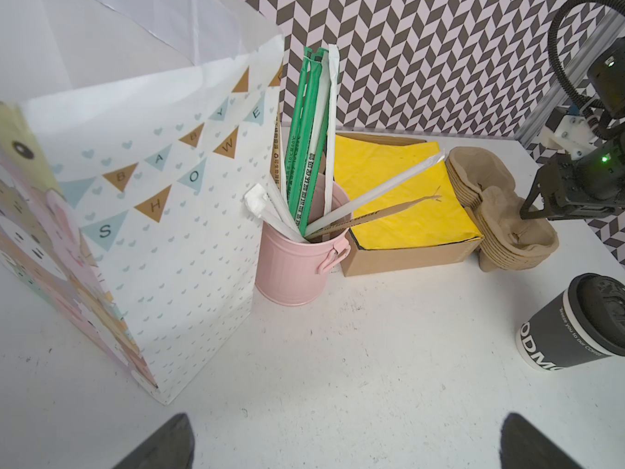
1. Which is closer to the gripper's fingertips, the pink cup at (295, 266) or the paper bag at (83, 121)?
paper bag
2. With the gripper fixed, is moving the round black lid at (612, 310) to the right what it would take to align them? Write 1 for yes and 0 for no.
0
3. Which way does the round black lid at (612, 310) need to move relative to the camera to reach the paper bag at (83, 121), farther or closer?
closer
